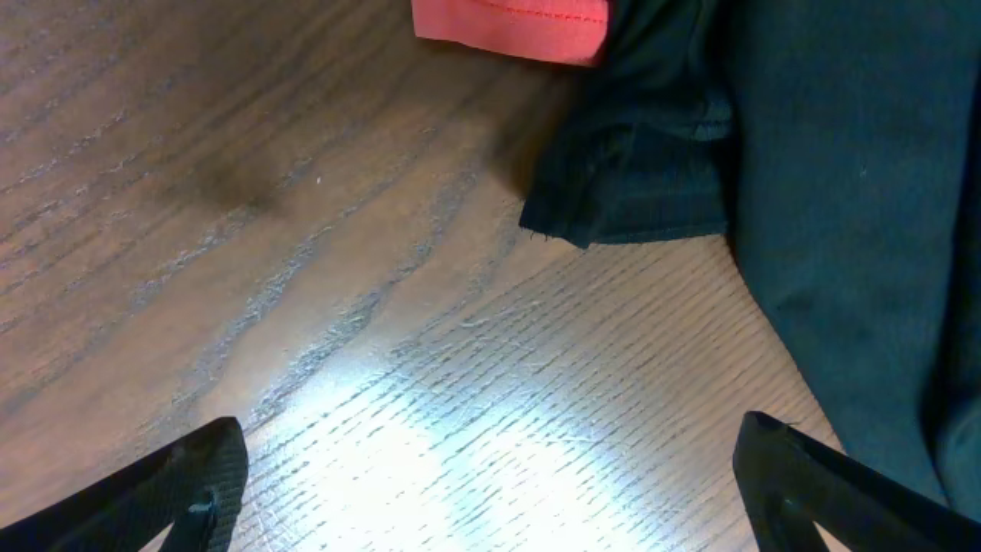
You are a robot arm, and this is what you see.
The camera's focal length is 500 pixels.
Counting only the direction the gripper points, the coral-red garment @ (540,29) is ahead of the jaw tips by 8 centimeters.
Pointing the fingers straight at the black cloth @ (849,71) calls for a shift of 11 centimeters right and 7 centimeters up.
The in-plane displacement between the gripper axis and the coral-red garment amounts to 1 centimeter right and 8 centimeters up.
